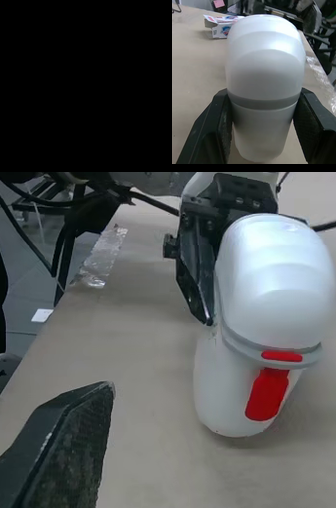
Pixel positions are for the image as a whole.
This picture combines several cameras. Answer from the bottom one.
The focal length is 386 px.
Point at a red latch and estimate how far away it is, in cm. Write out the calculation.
Location: (270, 393)
Edges: (252, 389), (283, 398)
Apparent size = √((283 - 252)² + (398 - 389)²) = 32 px
Physical size ≈ 1.4 cm
Distance from the camera = focal length · physical size / apparent size = 386 · 1.4 / 32 = 16.9 cm
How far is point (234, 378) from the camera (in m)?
0.168
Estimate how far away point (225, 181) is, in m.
0.223
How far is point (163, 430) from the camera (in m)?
0.207
